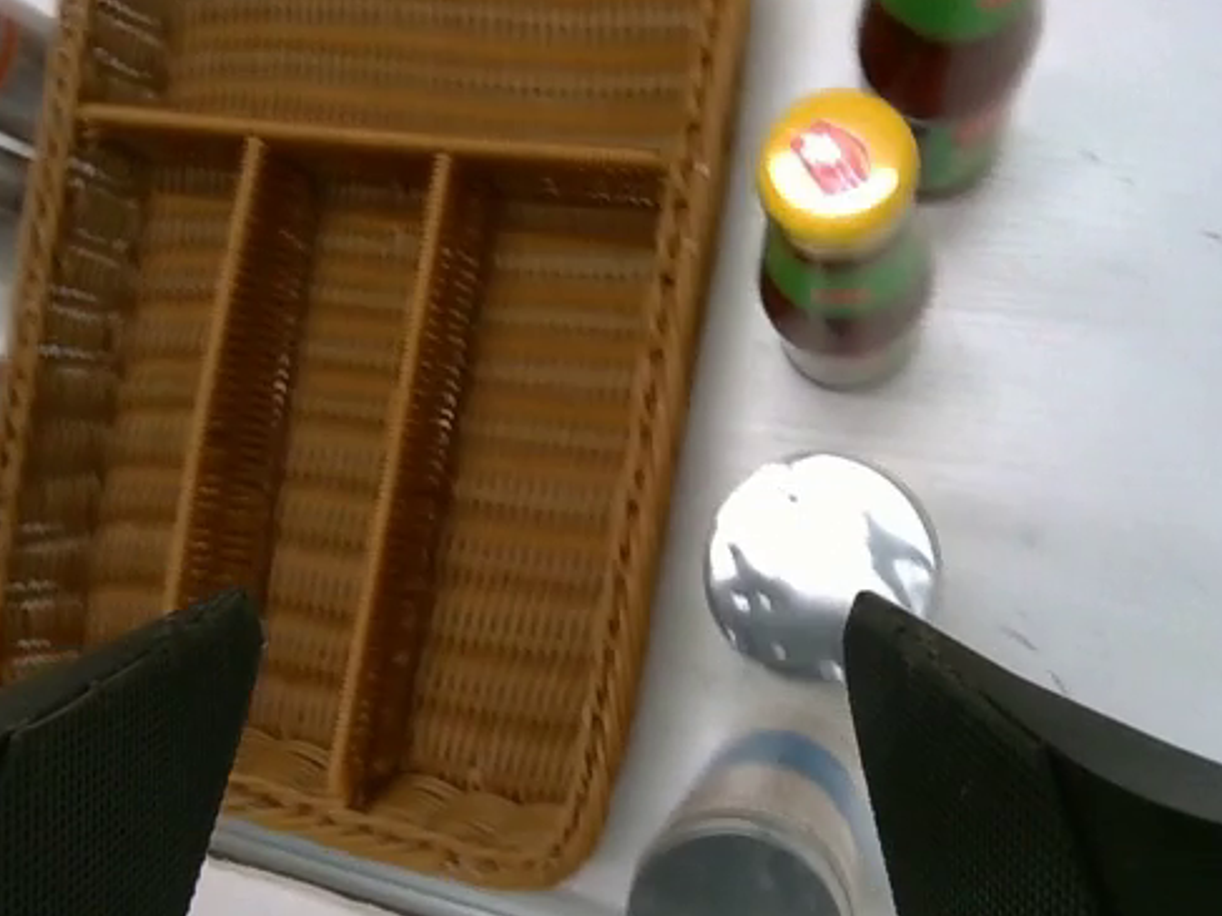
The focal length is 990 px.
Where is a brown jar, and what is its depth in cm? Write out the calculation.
Position in the image: (949, 31)
Edges: (859, 38), (1034, 42)
Size in pixels = √((1034 - 859)² + (42 - 38)²) = 175 px
Real size ≈ 4.5 cm
Distance from the camera = focal length × real size / size in pixels = 990 × 4.5 / 175 = 25.5 cm
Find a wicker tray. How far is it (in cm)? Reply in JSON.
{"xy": [385, 149], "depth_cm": 37.8}
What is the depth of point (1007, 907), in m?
0.091
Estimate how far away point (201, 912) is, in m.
0.456
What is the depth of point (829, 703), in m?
0.384
